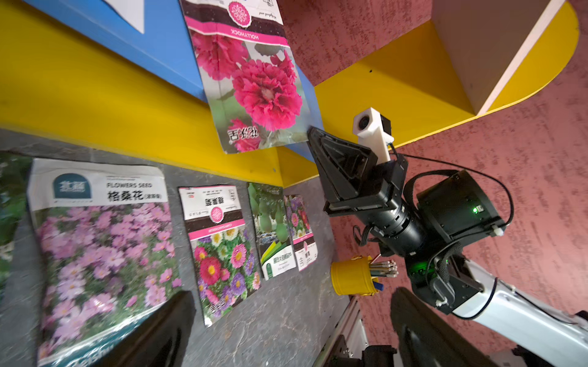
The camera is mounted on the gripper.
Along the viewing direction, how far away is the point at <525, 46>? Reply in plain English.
From where the picture was taken, the point at <525, 46> is about 20.1 cm away.
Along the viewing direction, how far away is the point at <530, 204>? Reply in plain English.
From where the picture was taken, the point at <530, 204> is about 55.6 cm away.
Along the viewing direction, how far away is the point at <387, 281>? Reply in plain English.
From where the picture was taken, the point at <387, 281> is about 70.8 cm away.
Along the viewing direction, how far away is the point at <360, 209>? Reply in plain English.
From where the picture was taken, the point at <360, 209> is about 22.5 cm away.
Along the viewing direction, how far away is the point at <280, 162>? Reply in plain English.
From where the picture was taken, the point at <280, 162> is about 51.6 cm away.
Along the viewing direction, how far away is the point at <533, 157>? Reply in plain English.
From where the picture was taken, the point at <533, 157> is about 55.9 cm away.
